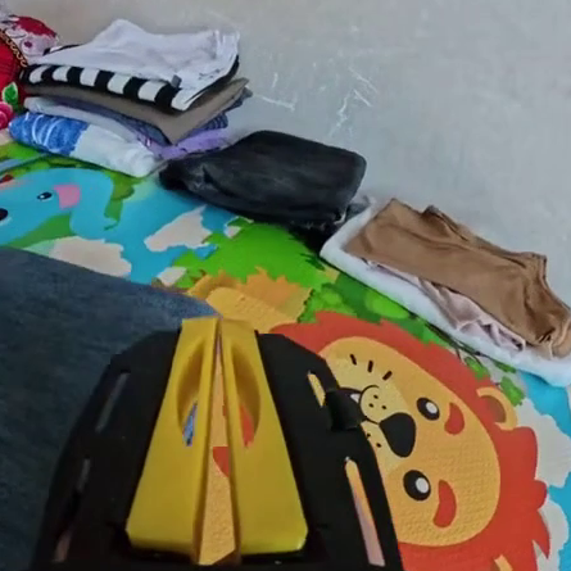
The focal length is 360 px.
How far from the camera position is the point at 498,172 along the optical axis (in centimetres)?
87.7

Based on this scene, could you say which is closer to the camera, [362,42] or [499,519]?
[499,519]

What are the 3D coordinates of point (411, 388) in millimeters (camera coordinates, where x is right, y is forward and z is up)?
(184, 496, -142)

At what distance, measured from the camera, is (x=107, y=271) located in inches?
19.93

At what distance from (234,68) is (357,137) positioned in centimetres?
37.9

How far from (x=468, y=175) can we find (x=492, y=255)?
10.82 inches

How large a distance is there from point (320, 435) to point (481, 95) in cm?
101.6

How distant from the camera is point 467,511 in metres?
0.356

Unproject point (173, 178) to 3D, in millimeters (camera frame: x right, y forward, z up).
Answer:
(-223, 707, 223)

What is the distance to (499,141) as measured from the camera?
0.839m

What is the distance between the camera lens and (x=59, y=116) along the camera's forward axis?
2.433 ft

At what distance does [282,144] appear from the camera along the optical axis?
3.011 feet

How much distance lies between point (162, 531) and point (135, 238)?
60.3 cm

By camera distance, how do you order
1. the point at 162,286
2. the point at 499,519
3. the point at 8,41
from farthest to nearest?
the point at 8,41 → the point at 162,286 → the point at 499,519

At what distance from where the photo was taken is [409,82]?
2.774ft

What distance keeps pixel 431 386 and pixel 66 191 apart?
2.525 ft

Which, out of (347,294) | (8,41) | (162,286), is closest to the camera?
(162,286)

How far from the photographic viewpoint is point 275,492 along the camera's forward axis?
0.063 m

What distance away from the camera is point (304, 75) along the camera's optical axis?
915 millimetres

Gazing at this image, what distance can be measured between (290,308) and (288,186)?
0.923 feet

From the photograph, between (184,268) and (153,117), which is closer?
(184,268)

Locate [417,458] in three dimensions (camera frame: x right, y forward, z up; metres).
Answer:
(0.168, 0.400, -0.204)

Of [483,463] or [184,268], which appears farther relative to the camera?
[184,268]
